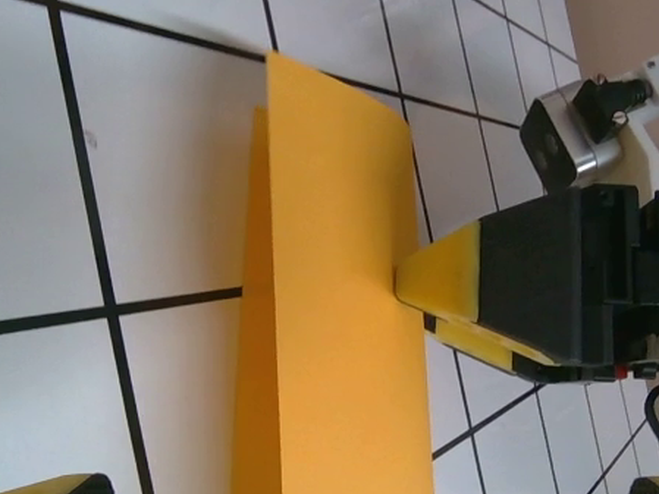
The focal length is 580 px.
Query: Estimate how far from the lens pixel (x=580, y=197) is.
Result: around 195 mm
Query: How far does pixel (x=446, y=230) lie from the point of view of this shot?
Result: around 353 mm
Query: Can you tell me which is farther away, pixel (x=13, y=249) or pixel (x=261, y=425)?
Result: pixel (x=261, y=425)
Query: I'd like the distance from the camera to pixel (x=521, y=248).
Result: around 192 mm
Query: I'm trying to tell which is farther from the camera, pixel (x=386, y=326) or pixel (x=477, y=181).
Result: pixel (x=477, y=181)
Query: Can you estimate how far pixel (x=477, y=181) is from pixel (x=261, y=425)?
Result: around 249 mm
